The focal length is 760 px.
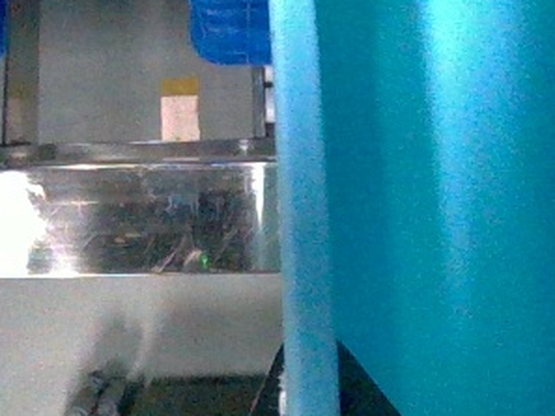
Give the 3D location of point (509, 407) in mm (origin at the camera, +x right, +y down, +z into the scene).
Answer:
(47, 41, 156)

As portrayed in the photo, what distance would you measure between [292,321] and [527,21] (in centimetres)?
11.9

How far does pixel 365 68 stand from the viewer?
0.163 meters

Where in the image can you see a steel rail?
(0,213)

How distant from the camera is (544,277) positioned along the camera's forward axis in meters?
0.162

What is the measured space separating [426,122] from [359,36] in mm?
23

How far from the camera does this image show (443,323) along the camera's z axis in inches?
6.21

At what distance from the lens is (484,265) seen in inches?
6.33

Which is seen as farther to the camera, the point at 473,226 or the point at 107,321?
the point at 107,321

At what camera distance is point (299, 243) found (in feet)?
0.247

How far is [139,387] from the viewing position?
99.1 centimetres

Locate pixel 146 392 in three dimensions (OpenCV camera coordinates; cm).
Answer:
(-17.1, 24.1, 97.6)

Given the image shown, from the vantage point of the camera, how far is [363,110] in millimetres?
162

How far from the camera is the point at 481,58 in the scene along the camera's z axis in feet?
0.544

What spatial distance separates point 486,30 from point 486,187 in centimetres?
3.4

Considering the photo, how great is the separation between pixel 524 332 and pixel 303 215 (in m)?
0.101
